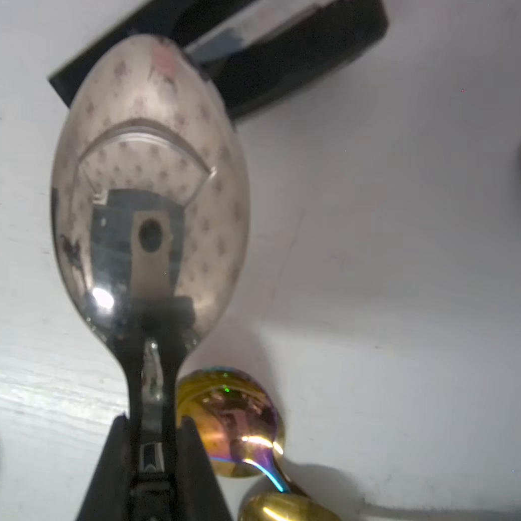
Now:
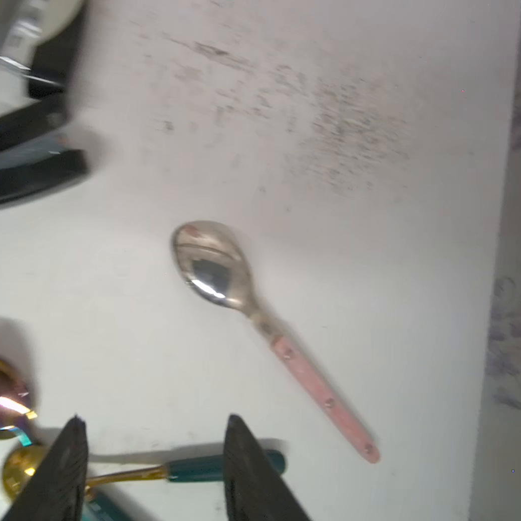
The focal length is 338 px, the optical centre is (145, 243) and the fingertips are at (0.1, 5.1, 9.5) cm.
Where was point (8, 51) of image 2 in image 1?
out of view
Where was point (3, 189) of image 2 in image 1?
[245, 88]
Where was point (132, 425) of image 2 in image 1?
[442, 472]
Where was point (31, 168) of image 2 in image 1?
[286, 41]
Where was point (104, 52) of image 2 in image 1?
out of view
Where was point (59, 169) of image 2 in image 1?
[338, 32]
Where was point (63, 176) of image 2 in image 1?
[346, 45]
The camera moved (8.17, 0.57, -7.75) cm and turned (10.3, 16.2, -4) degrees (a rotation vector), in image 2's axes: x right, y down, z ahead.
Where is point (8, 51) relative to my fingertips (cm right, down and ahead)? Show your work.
In image 1: out of view, so can't triangulate
Estimated depth ≈ 21.8 cm
Right of the camera ≈ -8.9 cm
Down from the camera ≈ -11.5 cm
Offset = (right, down, depth) - fingertips = (-8.9, -11.5, 21.8) - (0.1, 5.1, 9.5) = (-9.0, -16.6, 12.3) cm
Is that point where the fingertips would close? no
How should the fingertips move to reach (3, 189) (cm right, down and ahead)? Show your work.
In image 1: (245, 88)
Lens distortion: small
With the camera's turn undone = (245, 88) rotated by (-10.3, -16.2, 4) degrees = (151, 165)
Parallax in x = 151 - 3 = 148 px
Pixels from centre = 151 - 145 = 6 px
Depth = (focal length · move right - pixels from centre · move ahead) / parallax = (338 · 8.17 - 6 · (-7.75)) / 148 = (2761.46 - (-46.5)) / 148 = 2807.96 / 148 = 19.0 cm
Right of the camera ≈ -8.0 cm
Down from the camera ≈ -2.8 cm
Offset = (right, down, depth) - fingertips = (-8.0, -2.8, 19.0) - (0.1, 5.1, 9.5) = (-8.1, -7.9, 9.5) cm
Is that point where the fingertips would close? no
